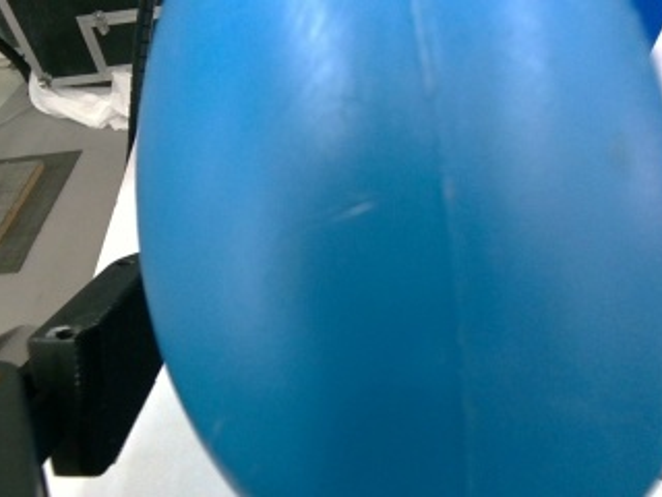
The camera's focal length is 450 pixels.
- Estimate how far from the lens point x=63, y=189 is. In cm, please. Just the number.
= 142.8
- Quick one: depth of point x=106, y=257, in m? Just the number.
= 0.259
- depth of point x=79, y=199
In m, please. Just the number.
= 1.381
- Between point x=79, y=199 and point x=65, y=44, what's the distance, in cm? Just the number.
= 75.4
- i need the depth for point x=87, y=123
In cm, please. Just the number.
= 169.8
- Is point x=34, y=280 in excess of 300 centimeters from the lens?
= Nope
